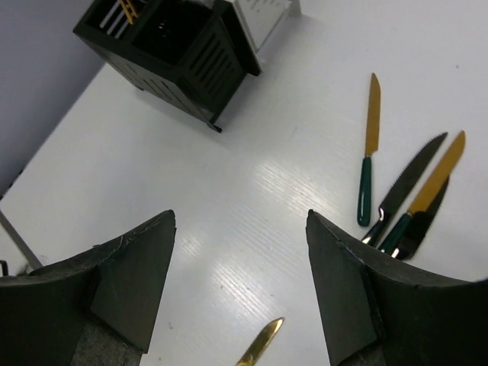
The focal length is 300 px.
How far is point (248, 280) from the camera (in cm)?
36.2
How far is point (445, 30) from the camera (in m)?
0.37
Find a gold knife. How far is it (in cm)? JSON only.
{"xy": [435, 183], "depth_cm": 32.7}
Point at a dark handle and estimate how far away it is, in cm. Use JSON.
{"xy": [364, 184], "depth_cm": 34.5}
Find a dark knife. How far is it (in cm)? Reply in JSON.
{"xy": [410, 175], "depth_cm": 33.8}
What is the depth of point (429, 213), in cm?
32.1
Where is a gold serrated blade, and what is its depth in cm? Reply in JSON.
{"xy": [375, 91], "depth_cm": 37.7}
